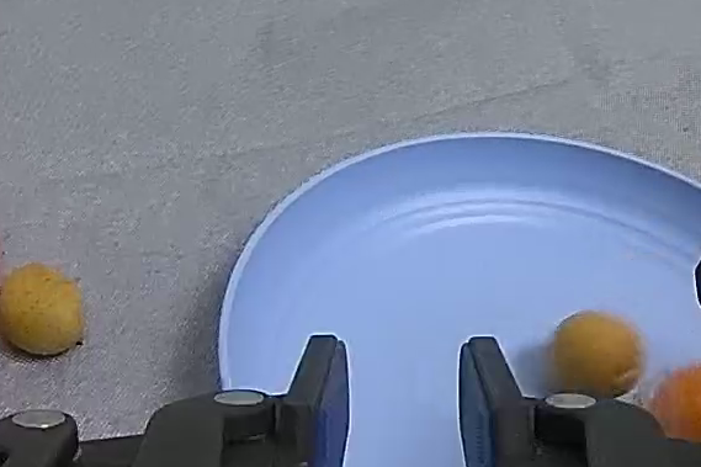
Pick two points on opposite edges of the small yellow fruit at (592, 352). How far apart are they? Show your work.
True size ≈ 2.8 cm
Opposite edges: (550, 347), (645, 360)
Apparent size = √((645 − 550)² + (360 − 347)²) = 96 px
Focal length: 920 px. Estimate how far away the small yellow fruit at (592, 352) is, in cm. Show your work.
Distance = focal length × true size ÷ apparent size = 920 × 2.8 ÷ 96 = 26.8 cm
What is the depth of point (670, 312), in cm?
29.8
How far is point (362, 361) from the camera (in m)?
0.263
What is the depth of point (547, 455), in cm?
10.2
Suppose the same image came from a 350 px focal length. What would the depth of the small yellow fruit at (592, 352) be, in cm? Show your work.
Distance = focal length × true size ÷ apparent size = 350 × 2.8 ÷ 96 = 10.2 cm
